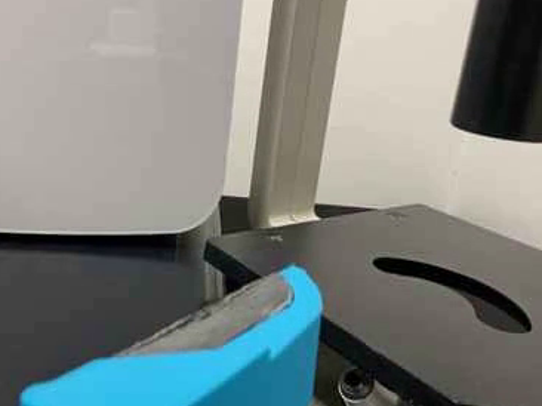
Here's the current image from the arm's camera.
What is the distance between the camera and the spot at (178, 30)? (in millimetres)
428 millimetres

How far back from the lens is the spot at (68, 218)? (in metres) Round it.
0.48 metres

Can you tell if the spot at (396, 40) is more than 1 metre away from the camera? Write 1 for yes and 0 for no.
0

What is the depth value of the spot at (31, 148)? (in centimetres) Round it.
45 centimetres

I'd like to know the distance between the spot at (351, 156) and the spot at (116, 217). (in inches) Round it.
17 inches

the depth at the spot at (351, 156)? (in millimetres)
846 millimetres

